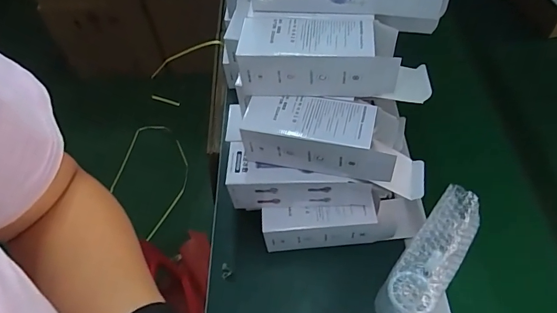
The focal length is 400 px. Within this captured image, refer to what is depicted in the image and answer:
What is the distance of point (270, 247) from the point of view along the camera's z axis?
60.8cm

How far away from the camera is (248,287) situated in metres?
0.603

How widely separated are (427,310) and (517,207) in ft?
0.722

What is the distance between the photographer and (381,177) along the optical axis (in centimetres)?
50.0

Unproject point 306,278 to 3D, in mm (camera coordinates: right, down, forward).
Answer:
(41, 181, 607)

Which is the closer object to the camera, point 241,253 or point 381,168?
point 381,168

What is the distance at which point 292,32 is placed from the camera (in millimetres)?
496

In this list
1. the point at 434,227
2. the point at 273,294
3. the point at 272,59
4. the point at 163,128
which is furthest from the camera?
the point at 163,128

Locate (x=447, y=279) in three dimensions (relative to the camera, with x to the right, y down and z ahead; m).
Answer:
(0.217, 0.157, 0.520)

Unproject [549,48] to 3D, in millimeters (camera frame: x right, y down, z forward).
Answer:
(568, -227, 836)

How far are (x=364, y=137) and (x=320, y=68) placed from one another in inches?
3.80

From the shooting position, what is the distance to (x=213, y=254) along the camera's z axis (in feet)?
2.029

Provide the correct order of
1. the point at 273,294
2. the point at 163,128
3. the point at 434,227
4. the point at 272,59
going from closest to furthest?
1. the point at 272,59
2. the point at 434,227
3. the point at 273,294
4. the point at 163,128

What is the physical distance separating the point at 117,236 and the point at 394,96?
1.155 feet

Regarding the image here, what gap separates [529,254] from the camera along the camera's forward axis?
557 millimetres

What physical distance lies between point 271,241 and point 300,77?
0.810 feet

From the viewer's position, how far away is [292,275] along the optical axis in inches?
23.99

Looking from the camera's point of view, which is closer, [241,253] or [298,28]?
[298,28]

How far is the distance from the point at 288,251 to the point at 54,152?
1.336 ft

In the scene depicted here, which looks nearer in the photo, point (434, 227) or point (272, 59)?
point (272, 59)

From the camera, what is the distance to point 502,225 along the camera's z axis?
581 mm

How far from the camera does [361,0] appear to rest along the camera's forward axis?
0.481m

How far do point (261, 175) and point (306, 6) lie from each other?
0.733 feet
